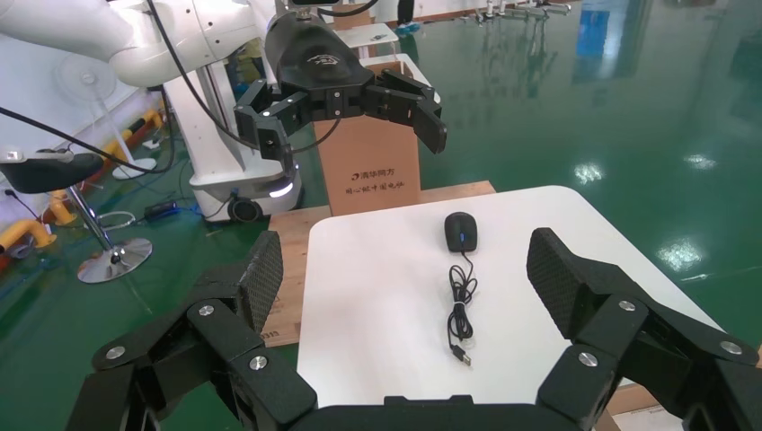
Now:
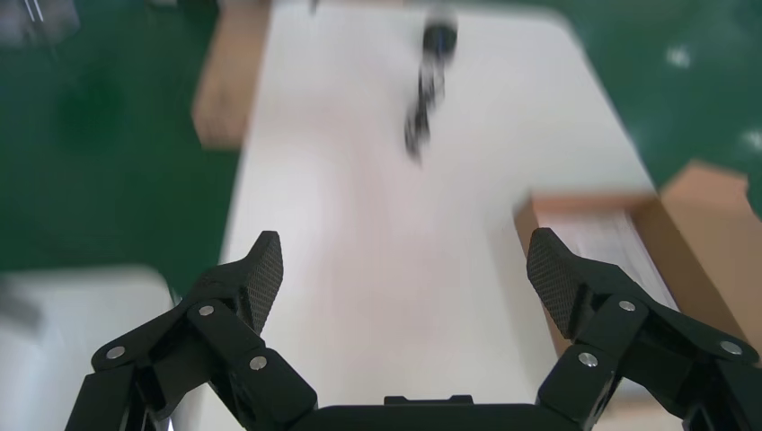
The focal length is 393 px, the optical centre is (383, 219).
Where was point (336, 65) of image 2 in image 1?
[370, 273]
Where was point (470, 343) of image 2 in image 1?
out of view
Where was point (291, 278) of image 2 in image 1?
out of view
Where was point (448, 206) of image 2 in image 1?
hidden
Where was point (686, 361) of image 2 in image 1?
on the gripper
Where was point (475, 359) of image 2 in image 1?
out of view
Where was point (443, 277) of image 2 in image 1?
out of view
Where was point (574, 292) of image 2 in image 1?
on the gripper
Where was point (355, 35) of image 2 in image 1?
[383, 240]
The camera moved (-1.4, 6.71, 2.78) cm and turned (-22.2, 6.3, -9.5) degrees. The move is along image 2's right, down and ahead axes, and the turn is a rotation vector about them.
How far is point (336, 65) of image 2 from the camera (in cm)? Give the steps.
In image 1: (370, 273)
Lens distortion: small
Corrected for the turn = (370, 273) rotated by (22.2, -6.3, 9.5) degrees = (329, 112)
Disparity in y = 112 − 65 = 47 px
Pixels from centre = 112 − 219 = -107 px
Depth = (focal length × move down − pixels from centre × move ahead) / disparity = (393 × 6.71 − (-107) × 2.78) / 47 = (2637.03 − (-297.46)) / 47 = 2934.49 / 47 = 62.4 cm
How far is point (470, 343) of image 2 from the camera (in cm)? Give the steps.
In image 1: out of view, so can't triangulate
Depth ≈ 40.7 cm
